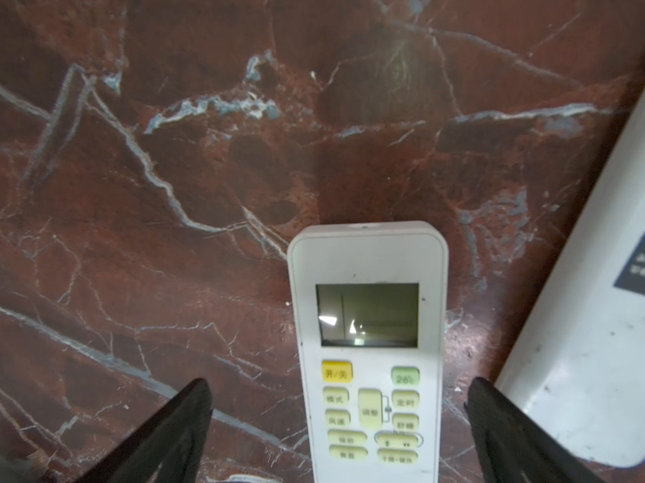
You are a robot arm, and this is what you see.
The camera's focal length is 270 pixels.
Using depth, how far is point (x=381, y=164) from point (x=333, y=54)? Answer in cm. My estimate is 3.8 cm.
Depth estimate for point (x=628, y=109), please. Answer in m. Point (x=628, y=109) sits about 0.079 m away.
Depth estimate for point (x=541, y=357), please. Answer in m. 0.090 m from the camera.
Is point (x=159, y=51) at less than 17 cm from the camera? yes
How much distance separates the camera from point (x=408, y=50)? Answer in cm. It's 8.7 cm away.
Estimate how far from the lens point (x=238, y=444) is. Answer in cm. About 15.1 cm from the camera.
